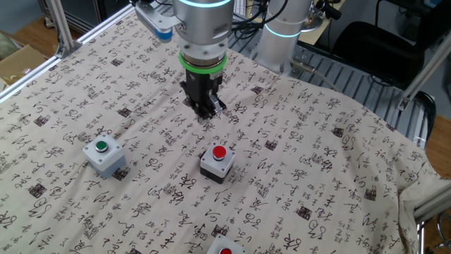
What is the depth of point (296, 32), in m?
1.02
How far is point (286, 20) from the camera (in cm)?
97.3
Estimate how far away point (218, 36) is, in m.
0.52
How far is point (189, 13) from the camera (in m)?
0.48
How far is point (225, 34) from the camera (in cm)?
52.9
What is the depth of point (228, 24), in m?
0.52
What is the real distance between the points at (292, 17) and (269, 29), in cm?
9.0
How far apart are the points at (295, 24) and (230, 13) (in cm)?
54.3
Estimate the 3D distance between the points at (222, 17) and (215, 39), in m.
0.04
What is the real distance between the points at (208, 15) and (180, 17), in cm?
4.9
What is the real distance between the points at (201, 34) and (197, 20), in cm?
2.5
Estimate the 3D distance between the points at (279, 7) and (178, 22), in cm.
53.7
